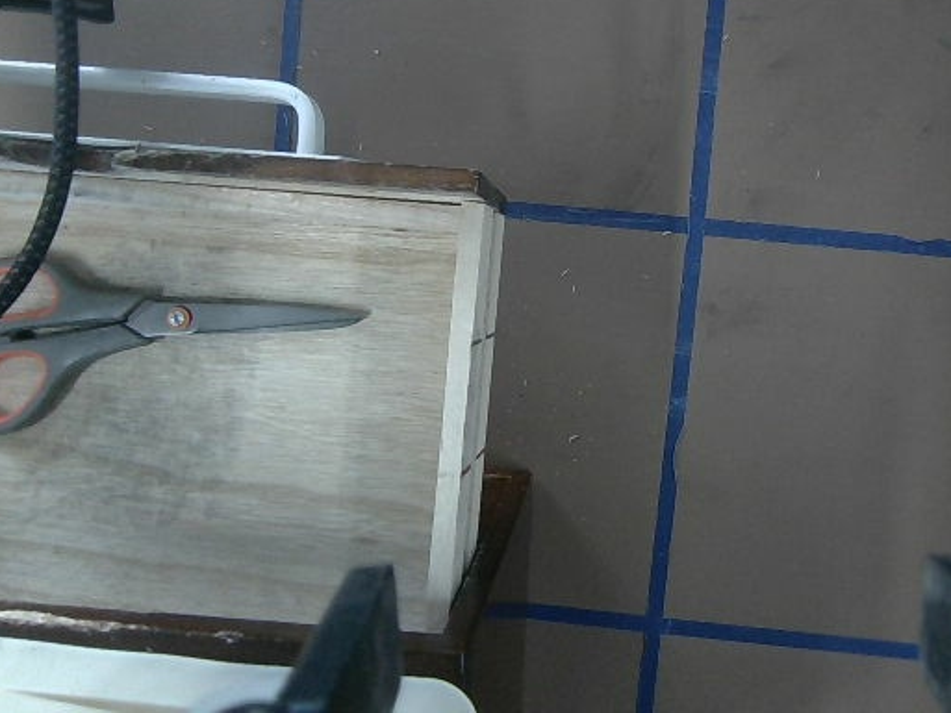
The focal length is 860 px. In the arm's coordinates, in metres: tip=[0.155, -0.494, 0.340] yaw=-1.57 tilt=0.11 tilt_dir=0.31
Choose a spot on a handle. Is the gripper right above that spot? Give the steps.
Handle: at (36, 371)
Going straight down, the gripper lands at: (636, 369)
Gap right in the image ≈ -0.274 m
Gap up in the image ≈ 0.017 m
Image right, in the arm's axes = (cos(yaw), sin(yaw)) = (cos(-1.57), sin(-1.57)) = (0.001, -1.000)
Image up, in the arm's axes = (-sin(yaw), cos(yaw)) = (1.000, 0.001)
Move = gap right × image right + gap up × image up = -0.274 × (0.001, -1.000) + 0.017 × (1.000, 0.001) = (0.017, 0.274) m
New position = tip + move = (0.155, -0.494) + (0.017, 0.274) = (0.172, -0.220) m
Length of the move = √(0.017² + 0.274²) = 0.275 m
Lined up (within 0.02 m)? 0.275 ≥ 0.02, so no
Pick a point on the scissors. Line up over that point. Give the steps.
Scissors: at (69, 323)
Going straight down, the gripper lands at: (636, 369)
Gap right in the image ≈ -0.255 m
Gap up in the image ≈ 0.039 m
Image right, in the arm's axes = (cos(yaw), sin(yaw)) = (cos(-1.57), sin(-1.57)) = (0.001, -1.000)
Image up, in the arm's axes = (-sin(yaw), cos(yaw)) = (1.000, 0.001)
Move = gap right × image right + gap up × image up = -0.255 × (0.001, -1.000) + 0.039 × (1.000, 0.001) = (0.039, 0.255) m
New position = tip + move = (0.155, -0.494) + (0.039, 0.255) = (0.194, -0.239) m
Length of the move = √(0.039² + 0.255²) = 0.258 m
Lined up to begin with (within 0.02 m)? 0.258 ≥ 0.02, so no
